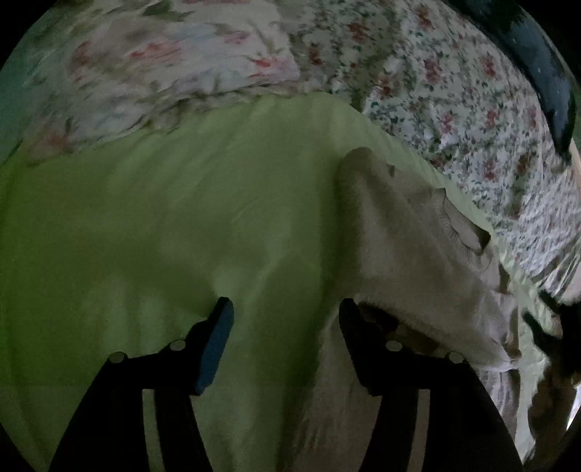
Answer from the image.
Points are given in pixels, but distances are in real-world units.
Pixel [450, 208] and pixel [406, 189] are 4 inches apart.
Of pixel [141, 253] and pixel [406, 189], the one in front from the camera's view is pixel [141, 253].
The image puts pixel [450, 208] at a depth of 12 inches.
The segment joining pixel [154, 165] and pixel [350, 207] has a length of 7 inches.
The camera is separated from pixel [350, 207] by 8 inches.
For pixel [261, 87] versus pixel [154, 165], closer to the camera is pixel [154, 165].
